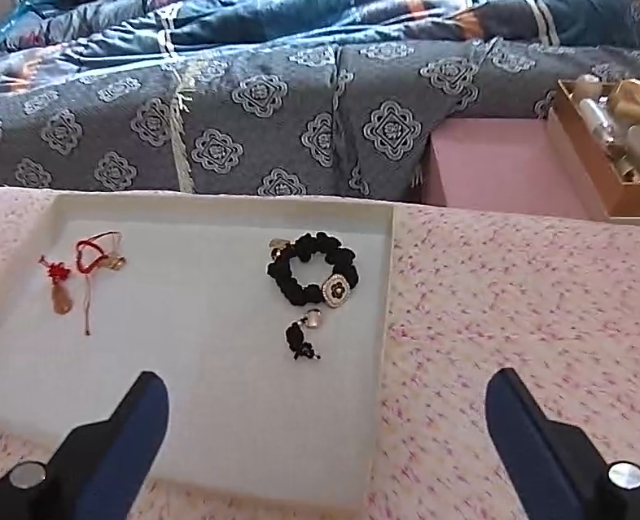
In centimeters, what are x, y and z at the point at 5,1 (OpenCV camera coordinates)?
(-195.5, -157.1, 234.3)

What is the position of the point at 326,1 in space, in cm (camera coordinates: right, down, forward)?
(1.7, -65.4, 115.1)

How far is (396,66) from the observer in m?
0.689

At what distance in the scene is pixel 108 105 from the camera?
724 mm

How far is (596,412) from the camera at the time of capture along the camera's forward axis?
0.290 metres

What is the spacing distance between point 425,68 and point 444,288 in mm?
424

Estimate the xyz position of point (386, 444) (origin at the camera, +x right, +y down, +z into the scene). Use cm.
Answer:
(4.1, 11.6, 29.7)

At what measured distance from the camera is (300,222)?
0.420 m

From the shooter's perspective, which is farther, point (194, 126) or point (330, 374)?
point (194, 126)

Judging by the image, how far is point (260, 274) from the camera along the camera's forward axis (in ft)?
1.311

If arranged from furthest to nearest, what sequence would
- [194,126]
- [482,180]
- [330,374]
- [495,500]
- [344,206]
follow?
[194,126]
[482,180]
[344,206]
[330,374]
[495,500]

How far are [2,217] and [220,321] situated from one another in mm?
327

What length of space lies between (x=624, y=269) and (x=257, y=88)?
54.7 centimetres

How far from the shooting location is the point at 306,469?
0.290 metres

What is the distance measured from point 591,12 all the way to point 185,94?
2.487 ft

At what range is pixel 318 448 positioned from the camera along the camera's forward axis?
0.298 m

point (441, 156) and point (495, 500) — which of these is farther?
point (441, 156)

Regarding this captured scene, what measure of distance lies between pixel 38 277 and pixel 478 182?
0.504 metres

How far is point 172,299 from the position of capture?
1.278 ft

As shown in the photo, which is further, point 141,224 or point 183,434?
point 141,224

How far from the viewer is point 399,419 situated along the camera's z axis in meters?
0.308

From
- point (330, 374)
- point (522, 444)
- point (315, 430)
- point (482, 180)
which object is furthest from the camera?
point (482, 180)

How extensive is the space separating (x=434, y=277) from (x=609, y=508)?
1.058 feet
